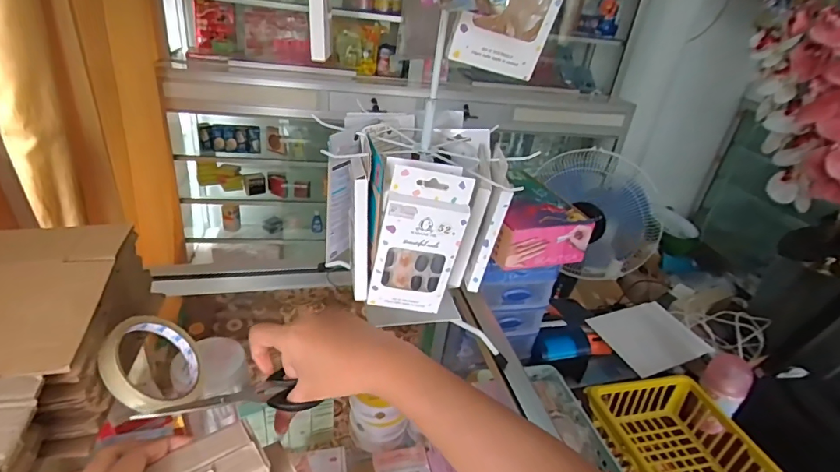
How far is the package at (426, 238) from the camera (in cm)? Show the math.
Edges: (435, 170), (405, 310)
Real size ~ 12.5 cm
Size in pixels = sqrt((435 - 405)**2 + (310 - 170)**2) = 143 px
Focal length ~ 450 px
Depth = focal length * real size / size in pixels = 450 * 12.5 / 143 = 39.3 cm
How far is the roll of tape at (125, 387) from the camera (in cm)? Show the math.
Edges: (96, 362), (200, 362)
Real size ~ 9.5 cm
Size in pixels = 200 - 96 = 104 px
Depth = focal length * real size / size in pixels = 450 * 9.5 / 104 = 41.1 cm
